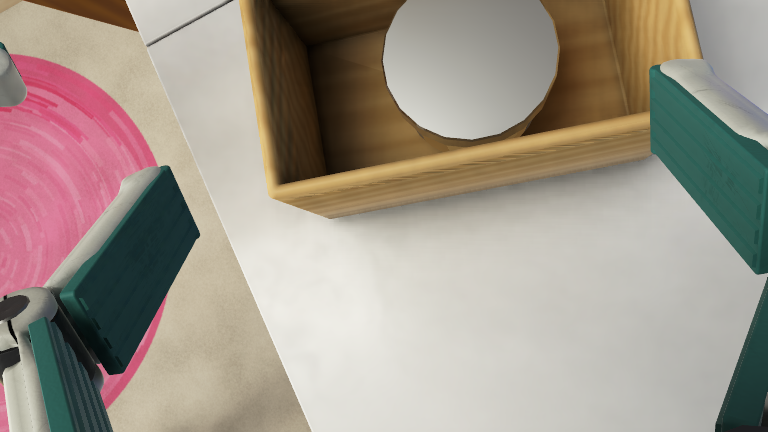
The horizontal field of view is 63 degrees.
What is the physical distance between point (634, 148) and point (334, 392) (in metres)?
0.228

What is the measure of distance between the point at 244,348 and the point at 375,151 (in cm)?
103.6

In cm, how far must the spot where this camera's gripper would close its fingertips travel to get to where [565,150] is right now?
15.2

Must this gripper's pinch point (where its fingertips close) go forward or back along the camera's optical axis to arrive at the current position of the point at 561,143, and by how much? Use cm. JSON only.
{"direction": "forward", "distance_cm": 10.9}

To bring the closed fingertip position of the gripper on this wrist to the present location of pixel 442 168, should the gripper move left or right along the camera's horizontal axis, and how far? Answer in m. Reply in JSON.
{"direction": "right", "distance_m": 0.021}

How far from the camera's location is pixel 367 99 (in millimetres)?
404

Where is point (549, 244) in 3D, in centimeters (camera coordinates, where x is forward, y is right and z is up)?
(38.5, 10.1, -1.7)

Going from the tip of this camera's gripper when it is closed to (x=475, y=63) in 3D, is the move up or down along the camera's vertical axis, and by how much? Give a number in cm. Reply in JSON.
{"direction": "up", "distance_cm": 6.5}

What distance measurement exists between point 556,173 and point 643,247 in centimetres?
6.8

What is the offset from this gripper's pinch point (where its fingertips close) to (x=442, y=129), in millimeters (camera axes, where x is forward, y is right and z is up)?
(154, 24, 31)

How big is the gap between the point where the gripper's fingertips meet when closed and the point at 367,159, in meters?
0.230

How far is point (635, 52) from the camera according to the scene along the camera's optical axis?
1.131ft

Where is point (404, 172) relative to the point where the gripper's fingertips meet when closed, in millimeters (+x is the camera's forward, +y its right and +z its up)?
(115, 3, 6)

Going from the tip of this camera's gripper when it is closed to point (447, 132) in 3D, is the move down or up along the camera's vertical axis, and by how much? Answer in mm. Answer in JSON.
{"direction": "up", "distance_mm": 29}

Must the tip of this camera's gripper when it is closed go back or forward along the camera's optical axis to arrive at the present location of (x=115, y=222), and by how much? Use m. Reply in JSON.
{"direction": "back", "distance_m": 0.019}

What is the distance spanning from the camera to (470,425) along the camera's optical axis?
1.254 feet

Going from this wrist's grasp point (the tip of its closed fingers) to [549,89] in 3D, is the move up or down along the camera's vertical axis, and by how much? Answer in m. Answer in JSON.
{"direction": "up", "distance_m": 0.050}

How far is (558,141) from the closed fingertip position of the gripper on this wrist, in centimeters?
12.8

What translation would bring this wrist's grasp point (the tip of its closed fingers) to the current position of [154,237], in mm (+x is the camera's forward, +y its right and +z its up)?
(-8, -65, -19)

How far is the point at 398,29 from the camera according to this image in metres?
0.334
